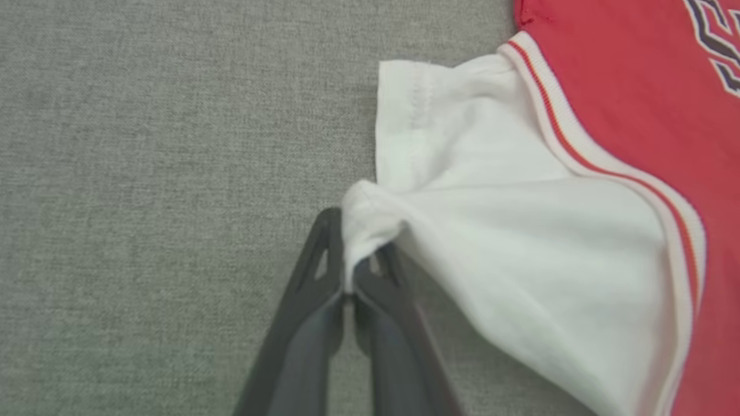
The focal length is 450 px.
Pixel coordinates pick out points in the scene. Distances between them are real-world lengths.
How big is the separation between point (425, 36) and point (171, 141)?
0.098 m

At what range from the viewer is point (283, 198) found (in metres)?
0.129

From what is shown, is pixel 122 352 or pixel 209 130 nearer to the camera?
pixel 122 352

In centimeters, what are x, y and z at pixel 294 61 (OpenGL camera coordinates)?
(-2.6, 5.0, -14.8)

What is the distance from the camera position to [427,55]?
162 mm

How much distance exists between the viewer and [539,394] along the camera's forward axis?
0.126 metres

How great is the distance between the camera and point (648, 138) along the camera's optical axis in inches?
6.41

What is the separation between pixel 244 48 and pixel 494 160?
91mm

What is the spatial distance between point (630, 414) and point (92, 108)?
0.176 meters

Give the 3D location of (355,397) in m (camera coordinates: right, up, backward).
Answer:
(-0.004, -0.049, -0.117)

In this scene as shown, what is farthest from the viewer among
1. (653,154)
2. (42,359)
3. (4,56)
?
(653,154)

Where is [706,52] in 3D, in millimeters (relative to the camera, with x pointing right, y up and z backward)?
(138, 64, -189)

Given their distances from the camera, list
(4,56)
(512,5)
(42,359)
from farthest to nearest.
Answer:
1. (512,5)
2. (4,56)
3. (42,359)

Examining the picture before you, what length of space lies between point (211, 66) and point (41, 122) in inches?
2.12

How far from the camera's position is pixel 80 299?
0.109 metres

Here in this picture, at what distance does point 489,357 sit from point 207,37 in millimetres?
134

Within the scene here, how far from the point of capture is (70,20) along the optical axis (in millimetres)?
138

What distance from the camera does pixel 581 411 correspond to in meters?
0.127

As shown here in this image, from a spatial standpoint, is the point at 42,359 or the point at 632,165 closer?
the point at 42,359

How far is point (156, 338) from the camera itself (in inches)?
4.30

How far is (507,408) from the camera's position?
0.122 m

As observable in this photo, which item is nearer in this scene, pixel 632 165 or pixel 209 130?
pixel 209 130
